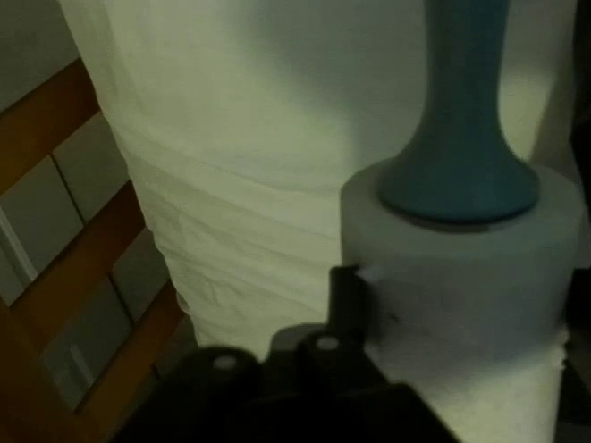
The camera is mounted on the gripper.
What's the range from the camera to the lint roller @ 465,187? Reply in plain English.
Looks like 5.9 in.
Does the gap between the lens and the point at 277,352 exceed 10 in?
no
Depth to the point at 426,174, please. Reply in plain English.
Estimated at 6.1 in.
